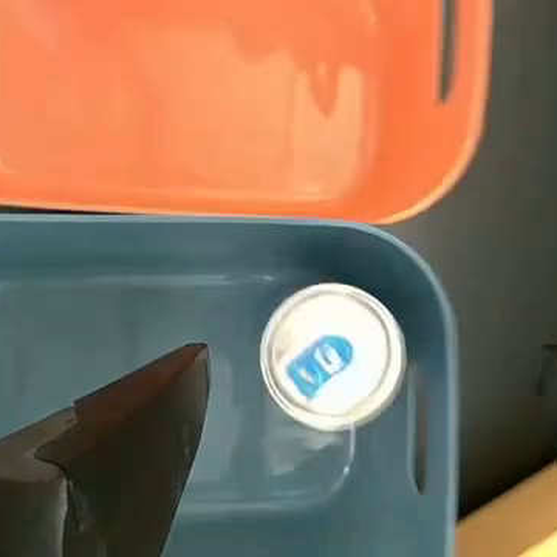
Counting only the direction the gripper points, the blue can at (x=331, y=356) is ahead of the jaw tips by 7 cm.
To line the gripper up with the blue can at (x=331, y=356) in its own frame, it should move 1 cm to the left and 4 cm down.
